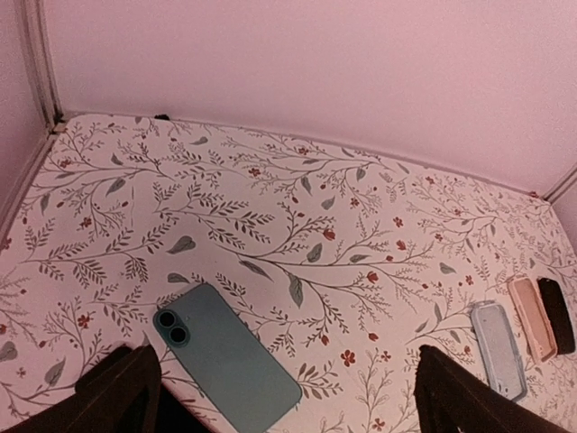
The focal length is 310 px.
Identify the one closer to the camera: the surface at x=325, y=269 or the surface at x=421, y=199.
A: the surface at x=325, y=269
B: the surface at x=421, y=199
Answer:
A
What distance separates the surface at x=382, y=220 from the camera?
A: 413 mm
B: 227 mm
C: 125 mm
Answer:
A
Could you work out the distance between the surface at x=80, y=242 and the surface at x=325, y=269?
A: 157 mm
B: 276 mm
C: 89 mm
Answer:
B
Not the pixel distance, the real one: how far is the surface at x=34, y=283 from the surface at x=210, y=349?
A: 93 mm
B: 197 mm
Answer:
B
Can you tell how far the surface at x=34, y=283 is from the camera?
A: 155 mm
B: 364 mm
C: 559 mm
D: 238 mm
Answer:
D
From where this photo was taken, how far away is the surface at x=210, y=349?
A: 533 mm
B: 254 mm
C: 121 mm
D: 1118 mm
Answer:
B
